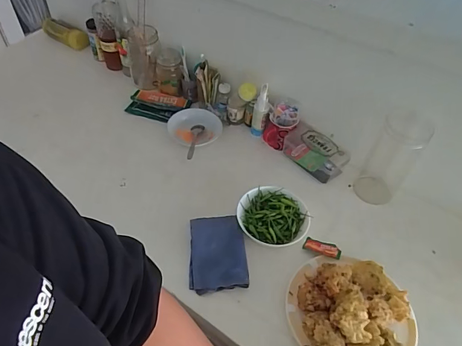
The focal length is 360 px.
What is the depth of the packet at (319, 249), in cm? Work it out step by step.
Edge pixels: (303, 243), (341, 254)
Real span: about 8.0 cm
Span in pixels = sqrt((341 - 303)^2 + (254 - 243)^2) = 40 px
Depth = focal length * real span / span in pixels = 360 * 8.0 / 40 = 72.0 cm
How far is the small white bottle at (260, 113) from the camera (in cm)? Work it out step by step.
Edge pixels: (265, 83), (256, 137)
Real span: about 14.0 cm
Span in pixels = sqrt((265 - 256)^2 + (137 - 83)^2) = 55 px
Depth = focal length * real span / span in pixels = 360 * 14.0 / 55 = 91.6 cm
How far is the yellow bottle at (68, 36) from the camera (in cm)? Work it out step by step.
Edge pixels: (43, 22), (88, 45)
Real span: about 17.9 cm
Span in pixels = sqrt((88 - 43)^2 + (45 - 22)^2) = 51 px
Depth = focal length * real span / span in pixels = 360 * 17.9 / 51 = 126.4 cm
